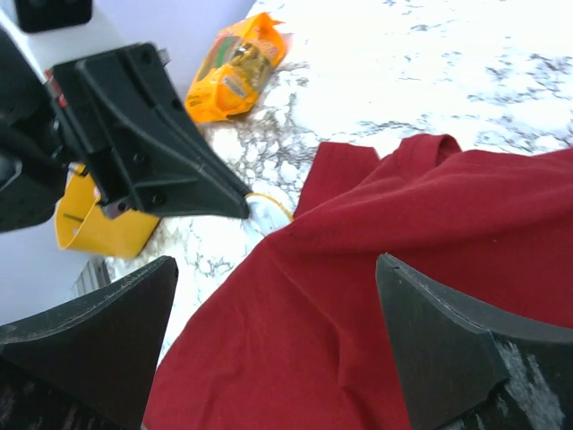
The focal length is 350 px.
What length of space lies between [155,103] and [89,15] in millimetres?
60

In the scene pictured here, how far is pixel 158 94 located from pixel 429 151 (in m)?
0.213

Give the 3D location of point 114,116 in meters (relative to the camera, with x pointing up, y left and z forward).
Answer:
(0.060, 0.104, 0.207)

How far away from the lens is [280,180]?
45.4 centimetres

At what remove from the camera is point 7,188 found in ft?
0.876

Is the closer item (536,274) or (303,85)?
(536,274)

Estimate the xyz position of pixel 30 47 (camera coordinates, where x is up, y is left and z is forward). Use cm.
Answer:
(9.2, 14.0, 18.9)

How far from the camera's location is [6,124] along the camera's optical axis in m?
0.247

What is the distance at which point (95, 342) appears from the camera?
0.087 m

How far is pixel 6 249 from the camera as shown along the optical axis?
0.697 metres

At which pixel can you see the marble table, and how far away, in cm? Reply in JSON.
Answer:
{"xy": [448, 63], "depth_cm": 34.9}

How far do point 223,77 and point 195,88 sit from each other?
80 mm

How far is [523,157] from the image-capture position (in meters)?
0.260

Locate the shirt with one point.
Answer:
(430, 269)

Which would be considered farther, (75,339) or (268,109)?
(268,109)

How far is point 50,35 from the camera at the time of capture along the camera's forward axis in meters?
0.193

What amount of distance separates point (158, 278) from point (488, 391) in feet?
0.352

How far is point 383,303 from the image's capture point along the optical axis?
141 mm

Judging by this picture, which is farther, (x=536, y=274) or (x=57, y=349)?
(x=536, y=274)
